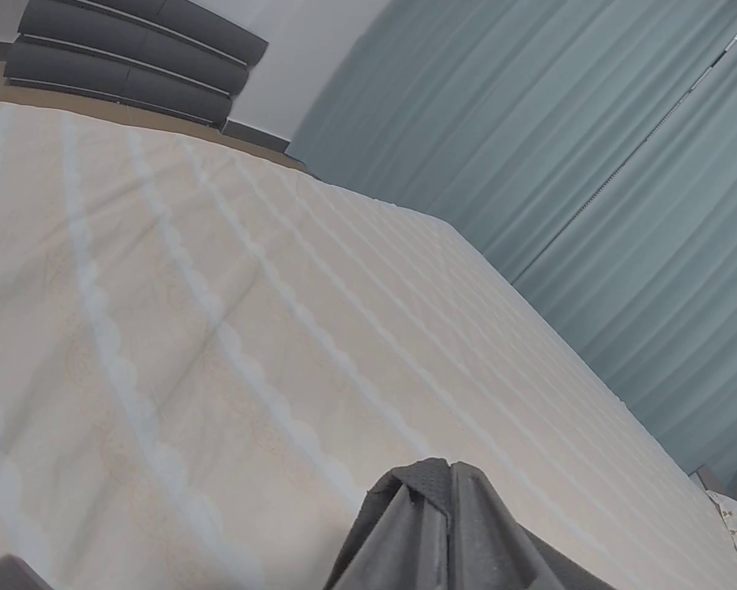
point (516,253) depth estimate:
1.25m.
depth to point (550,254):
1.17m.
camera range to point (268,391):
0.20m.
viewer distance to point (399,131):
1.54m.
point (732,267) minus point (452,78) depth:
-0.63m.
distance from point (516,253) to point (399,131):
0.87m.
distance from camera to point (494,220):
1.30m.
